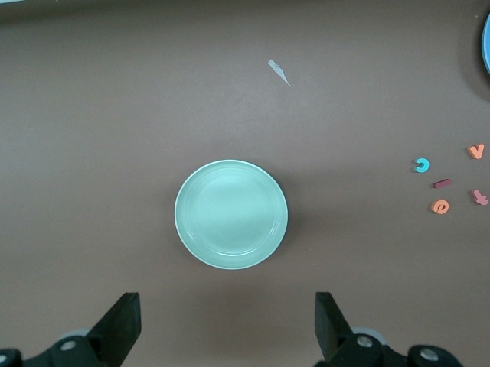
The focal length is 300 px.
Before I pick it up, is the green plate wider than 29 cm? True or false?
False
